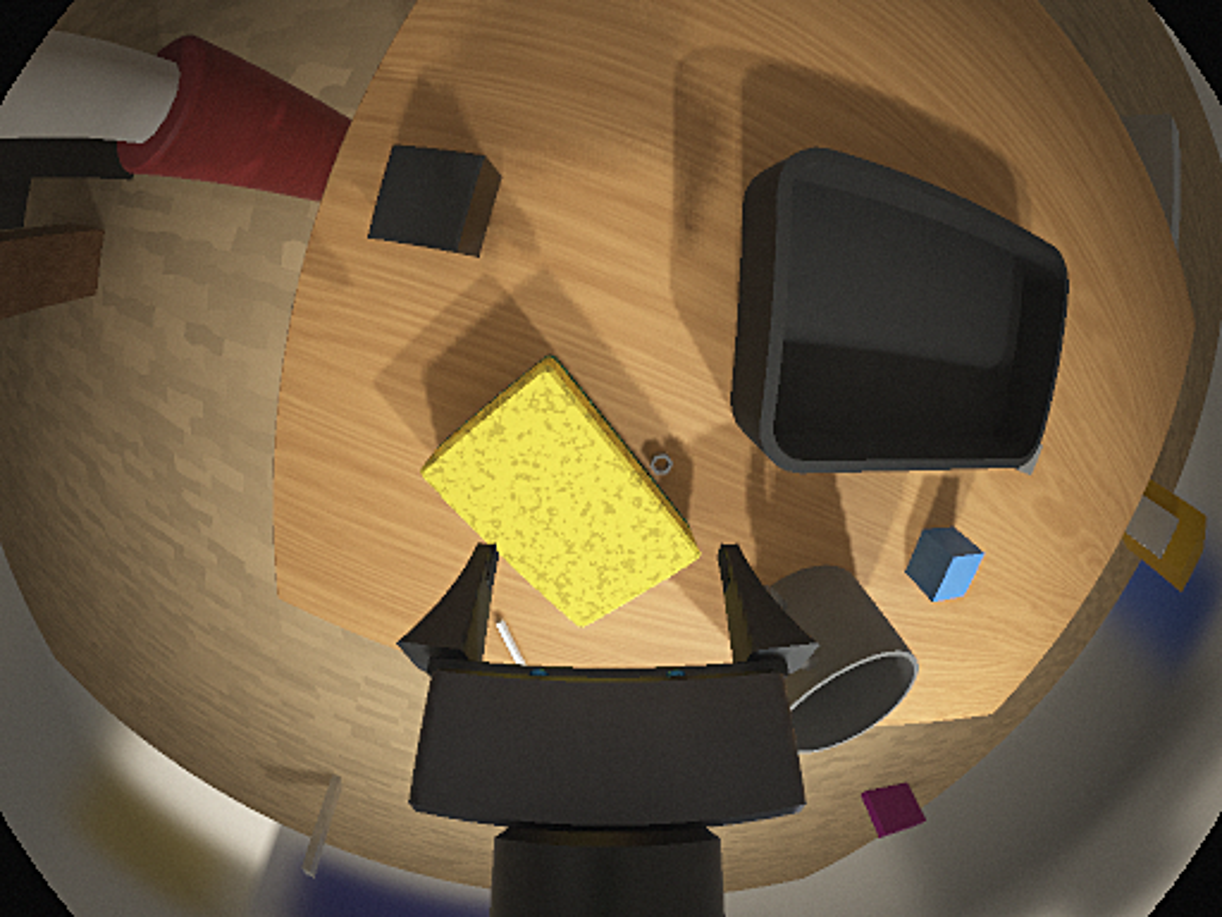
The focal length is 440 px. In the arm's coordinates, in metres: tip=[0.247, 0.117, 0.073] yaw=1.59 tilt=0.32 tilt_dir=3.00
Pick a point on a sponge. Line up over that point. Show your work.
Sponge: at (562, 495)
Going straight down, the gripper lands at: (602, 491)
Offset right in the picture ~ -0.017 m
Offset up in the picture ~ -0.002 m
Picture right, in the arm's axes = (cos(yaw), sin(yaw)) = (cos(1.59), sin(1.59)) = (-0.019, 1.000)
Picture up, in the arm's axes = (-sin(yaw), cos(yaw)) = (-1.000, -0.019)
Move = offset right * picture right + offset up * picture up = -0.017 * (-0.019, 1.000) + (-0.002) * (-1.000, -0.019) = (0.002, -0.017) m
Target = tip + move = (0.247, 0.117) + (0.002, -0.017) = (0.249, 0.100) m
Length of the move = sqrt(0.002**2 + (-0.017)**2) = 0.017 m
Already lined up (within 0.02 m)? 0.017 < 0.02, so yes
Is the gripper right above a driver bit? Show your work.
Driver bit: at (509, 641)
Going straight down, the gripper lands at: (602, 491)
Offset right in the picture ~ -0.055 m
Offset up in the picture ~ -0.113 m
Picture right, in the arm's axes = (cos(yaw), sin(yaw)) = (cos(1.59), sin(1.59)) = (-0.019, 1.000)
Picture up, in the arm's axes = (-sin(yaw), cos(yaw)) = (-1.000, -0.019)
Move = offset right * picture right + offset up * picture up = -0.055 * (-0.019, 1.000) + (-0.113) * (-1.000, -0.019) = (0.114, -0.053) m
Target = tip + move = (0.247, 0.117) + (0.114, -0.053) = (0.361, 0.064) m
Length of the move = sqrt(0.114**2 + (-0.053)**2) = 0.126 m
Lined up (within 0.02 m)? 0.126 >= 0.02, so no
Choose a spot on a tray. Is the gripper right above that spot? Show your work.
Tray: at (891, 323)
Going straight down, the gripper lands at: (602, 491)
Offset right in the picture ~ 0.147 m
Offset up in the picture ~ 0.076 m
Picture right, in the arm's axes = (cos(yaw), sin(yaw)) = (cos(1.59), sin(1.59)) = (-0.019, 1.000)
Picture up, in the arm's axes = (-sin(yaw), cos(yaw)) = (-1.000, -0.019)
Move = offset right * picture right + offset up * picture up = 0.147 * (-0.019, 1.000) + 0.076 * (-1.000, -0.019) = (-0.079, 0.146) m
Target = tip + move = (0.247, 0.117) + (-0.079, 0.146) = (0.168, 0.263) m
Length of the move = sqrt((-0.079)**2 + 0.146**2) = 0.166 m
Lined up (within 0.02 m)? 0.166 >= 0.02, so no
